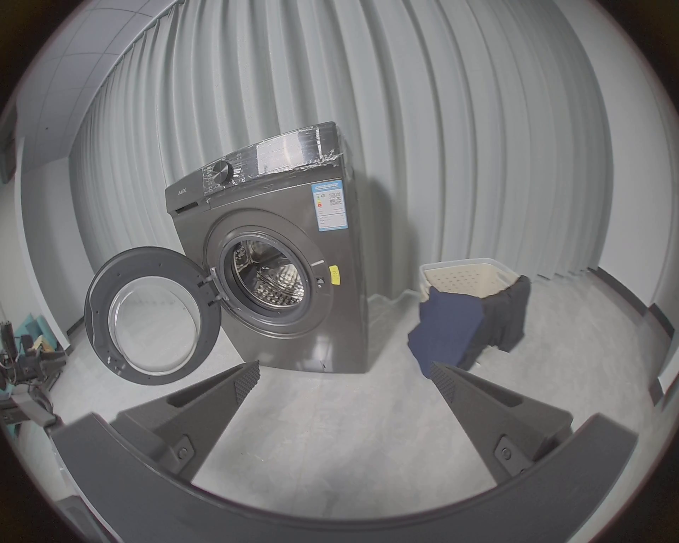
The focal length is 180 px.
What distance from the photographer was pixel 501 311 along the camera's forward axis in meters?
0.490

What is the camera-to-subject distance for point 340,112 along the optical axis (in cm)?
68.2

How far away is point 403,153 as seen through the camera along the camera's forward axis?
0.798 metres

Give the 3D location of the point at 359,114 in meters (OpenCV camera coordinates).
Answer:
(0.094, -0.773, 0.732)

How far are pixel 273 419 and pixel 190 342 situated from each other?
0.412 m

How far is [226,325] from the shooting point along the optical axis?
0.671 meters

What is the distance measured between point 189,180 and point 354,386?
907 millimetres

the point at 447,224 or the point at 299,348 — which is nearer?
the point at 299,348

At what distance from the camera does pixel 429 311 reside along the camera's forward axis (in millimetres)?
574

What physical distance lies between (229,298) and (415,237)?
0.954 metres

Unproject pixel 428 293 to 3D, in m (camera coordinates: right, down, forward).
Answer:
(0.309, 0.076, 0.608)

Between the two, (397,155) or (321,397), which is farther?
(397,155)

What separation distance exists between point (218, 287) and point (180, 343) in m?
0.237

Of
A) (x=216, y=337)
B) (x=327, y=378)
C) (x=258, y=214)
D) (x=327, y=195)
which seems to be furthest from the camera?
(x=327, y=378)

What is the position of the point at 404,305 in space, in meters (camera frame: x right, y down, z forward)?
(0.383, 0.201, 1.062)

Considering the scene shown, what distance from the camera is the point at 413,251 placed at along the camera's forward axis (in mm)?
1023

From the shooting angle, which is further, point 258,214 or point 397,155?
point 397,155

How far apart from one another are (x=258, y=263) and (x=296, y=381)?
579mm

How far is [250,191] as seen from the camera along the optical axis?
403 millimetres

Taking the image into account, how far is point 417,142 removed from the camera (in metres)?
0.741

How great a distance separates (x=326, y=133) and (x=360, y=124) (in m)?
0.627

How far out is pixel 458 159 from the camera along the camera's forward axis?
728 mm

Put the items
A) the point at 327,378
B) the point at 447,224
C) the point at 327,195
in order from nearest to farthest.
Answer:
the point at 327,195, the point at 327,378, the point at 447,224
